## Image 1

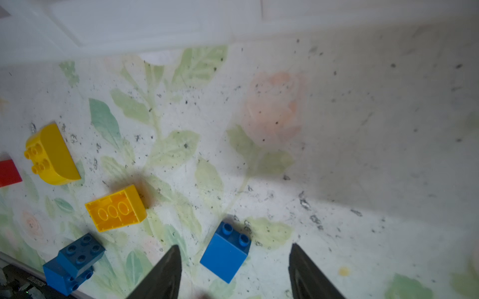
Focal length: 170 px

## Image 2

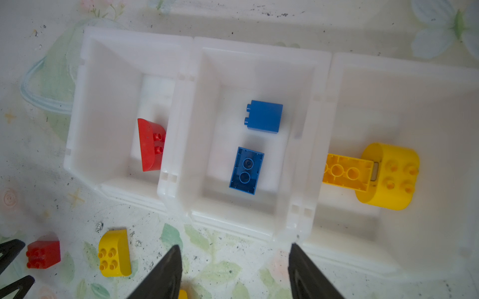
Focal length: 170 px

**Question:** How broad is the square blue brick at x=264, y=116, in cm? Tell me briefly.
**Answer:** Just about 3.9 cm.

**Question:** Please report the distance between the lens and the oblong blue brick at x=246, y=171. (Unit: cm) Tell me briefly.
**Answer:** About 20.4 cm from the camera.

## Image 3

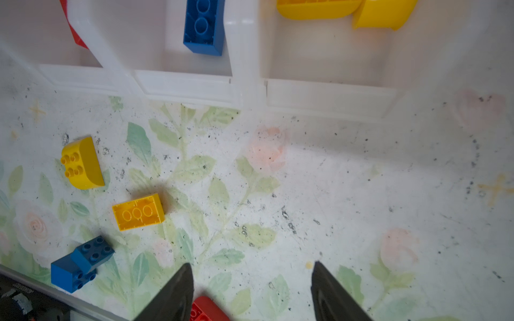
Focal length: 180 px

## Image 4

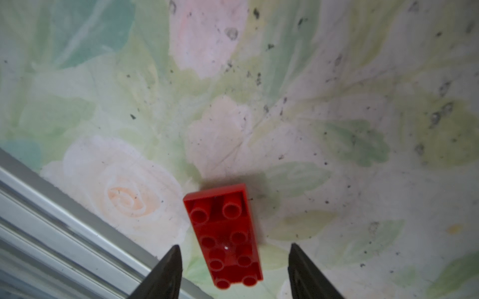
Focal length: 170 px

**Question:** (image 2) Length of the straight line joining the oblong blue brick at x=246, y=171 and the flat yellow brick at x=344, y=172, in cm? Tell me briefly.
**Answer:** They're about 10.8 cm apart.

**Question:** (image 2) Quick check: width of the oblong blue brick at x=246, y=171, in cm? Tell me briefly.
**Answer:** Close to 3.2 cm.

